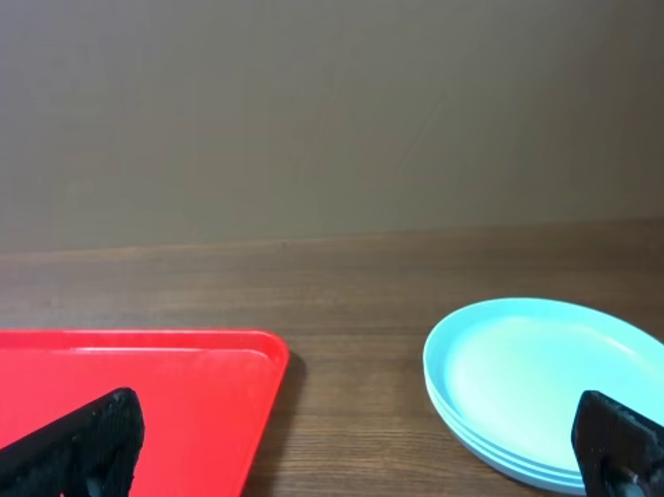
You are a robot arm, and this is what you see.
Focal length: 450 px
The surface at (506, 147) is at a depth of 542 mm.
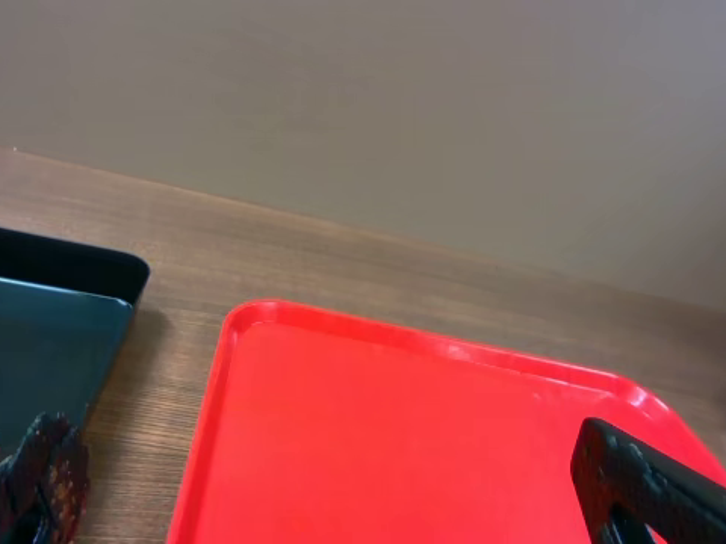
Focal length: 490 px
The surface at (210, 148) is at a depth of 556 mm.
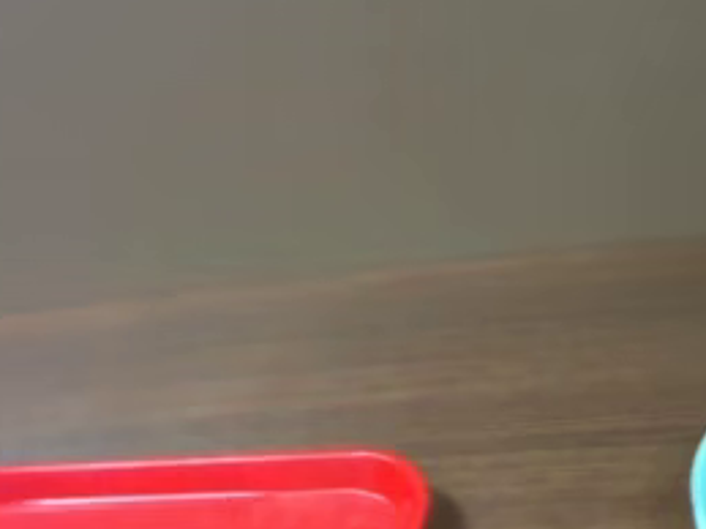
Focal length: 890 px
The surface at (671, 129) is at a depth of 547 mm.
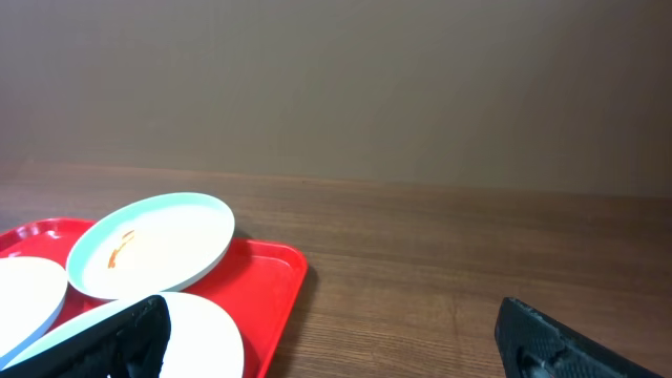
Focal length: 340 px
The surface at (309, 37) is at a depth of 531 mm.
